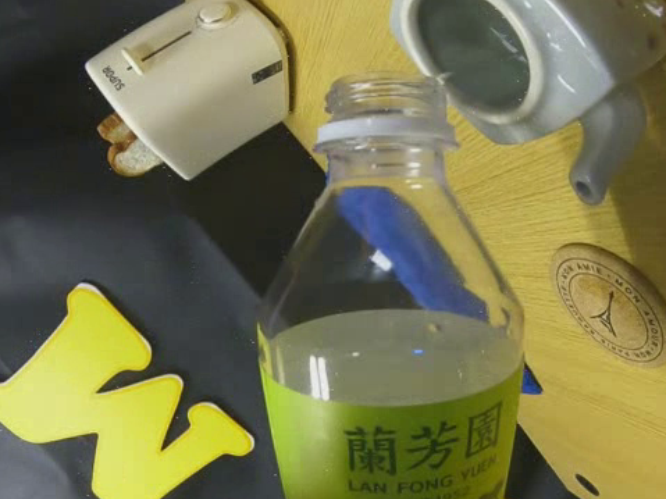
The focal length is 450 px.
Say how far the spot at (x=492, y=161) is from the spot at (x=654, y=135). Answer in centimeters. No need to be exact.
Roughly 12 centimetres
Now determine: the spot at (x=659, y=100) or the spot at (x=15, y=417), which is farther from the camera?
The spot at (x=15, y=417)
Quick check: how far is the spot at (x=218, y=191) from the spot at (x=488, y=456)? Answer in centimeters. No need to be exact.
Roughly 53 centimetres
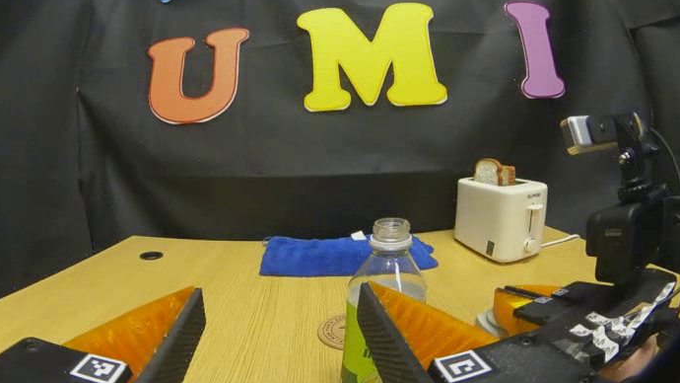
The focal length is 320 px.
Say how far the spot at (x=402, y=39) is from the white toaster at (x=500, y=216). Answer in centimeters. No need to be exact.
Roughly 49 centimetres
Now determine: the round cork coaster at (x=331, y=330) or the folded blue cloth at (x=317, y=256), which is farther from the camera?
The folded blue cloth
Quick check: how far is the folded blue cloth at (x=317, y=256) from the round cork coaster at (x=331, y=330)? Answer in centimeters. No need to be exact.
Roughly 25 centimetres
